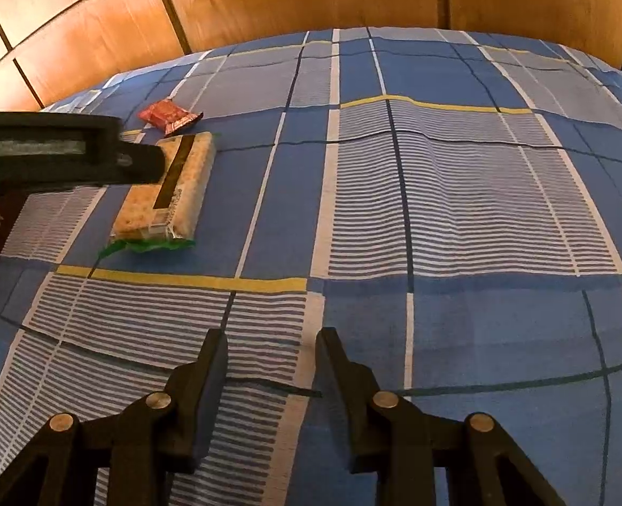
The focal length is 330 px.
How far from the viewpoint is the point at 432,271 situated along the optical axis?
5.44 inches

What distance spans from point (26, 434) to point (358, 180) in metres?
0.231

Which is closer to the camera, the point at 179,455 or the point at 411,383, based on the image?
the point at 179,455

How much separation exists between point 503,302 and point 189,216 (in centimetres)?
15.9

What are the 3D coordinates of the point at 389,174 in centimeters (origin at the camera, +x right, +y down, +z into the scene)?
(4.6, -4.4, 18.0)

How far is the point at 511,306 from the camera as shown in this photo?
122 mm

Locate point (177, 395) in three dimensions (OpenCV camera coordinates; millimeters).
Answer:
(-34, 37, 75)

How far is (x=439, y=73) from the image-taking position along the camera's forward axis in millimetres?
255

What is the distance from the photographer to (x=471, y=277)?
0.438 ft

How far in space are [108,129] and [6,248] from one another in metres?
0.231

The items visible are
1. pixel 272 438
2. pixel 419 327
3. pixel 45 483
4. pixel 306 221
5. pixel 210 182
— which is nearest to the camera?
pixel 45 483

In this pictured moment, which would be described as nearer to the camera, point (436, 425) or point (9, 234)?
point (436, 425)

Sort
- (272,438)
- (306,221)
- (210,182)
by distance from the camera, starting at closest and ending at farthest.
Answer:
1. (272,438)
2. (306,221)
3. (210,182)

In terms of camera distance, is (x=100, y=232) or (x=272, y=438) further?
(x=100, y=232)

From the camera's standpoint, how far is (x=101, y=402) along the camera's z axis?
0.114 metres

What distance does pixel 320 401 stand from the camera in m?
0.109

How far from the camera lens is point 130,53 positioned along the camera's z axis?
410mm

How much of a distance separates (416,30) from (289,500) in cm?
46.2

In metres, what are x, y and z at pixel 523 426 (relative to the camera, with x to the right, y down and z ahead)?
(0.081, 0.063, 0.091)

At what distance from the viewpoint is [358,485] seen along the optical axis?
0.290 ft

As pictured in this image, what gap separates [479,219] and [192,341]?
0.150m

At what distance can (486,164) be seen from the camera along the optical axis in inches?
7.00

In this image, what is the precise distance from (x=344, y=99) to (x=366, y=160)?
0.081 meters
